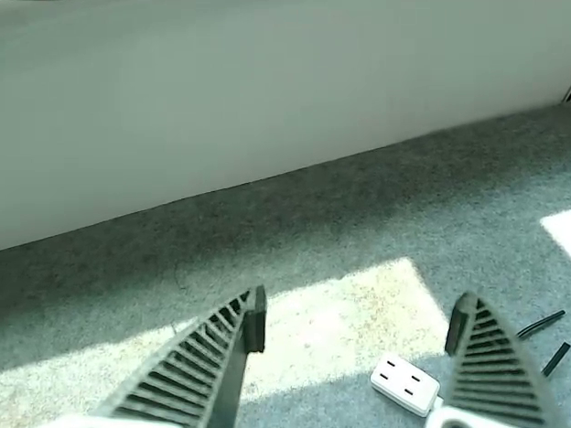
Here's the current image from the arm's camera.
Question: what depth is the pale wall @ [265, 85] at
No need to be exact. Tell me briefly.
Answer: Looks like 37 cm.

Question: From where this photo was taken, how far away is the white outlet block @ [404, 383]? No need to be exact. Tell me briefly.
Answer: Looks like 32 cm.

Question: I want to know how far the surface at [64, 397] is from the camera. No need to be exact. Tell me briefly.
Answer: Looks like 37 cm.

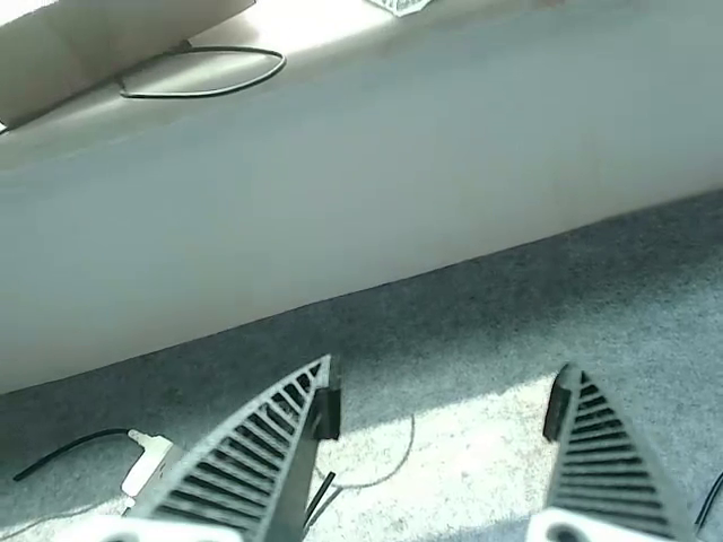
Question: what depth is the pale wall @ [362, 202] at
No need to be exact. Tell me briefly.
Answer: Looks like 43 cm.

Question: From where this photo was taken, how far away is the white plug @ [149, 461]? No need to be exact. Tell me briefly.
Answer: Looks like 41 cm.

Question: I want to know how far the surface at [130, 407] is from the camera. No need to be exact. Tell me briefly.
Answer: Looks like 48 cm.

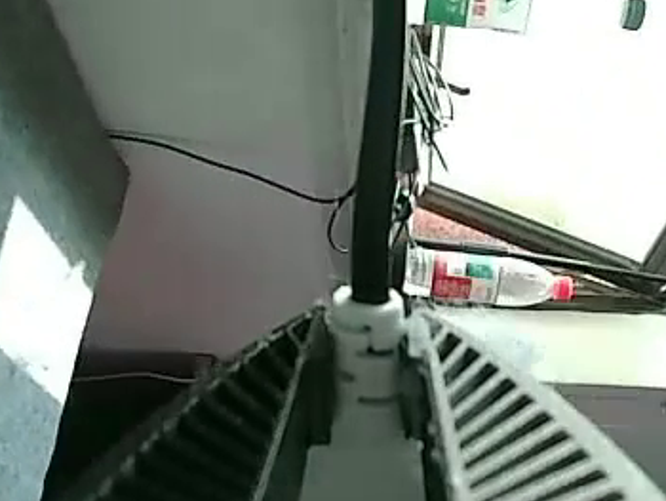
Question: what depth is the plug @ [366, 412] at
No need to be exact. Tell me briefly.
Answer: Looks like 14 cm.

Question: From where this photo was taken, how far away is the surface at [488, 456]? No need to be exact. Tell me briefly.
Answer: Looks like 10 cm.

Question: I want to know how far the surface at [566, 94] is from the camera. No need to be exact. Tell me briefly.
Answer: Looks like 131 cm.

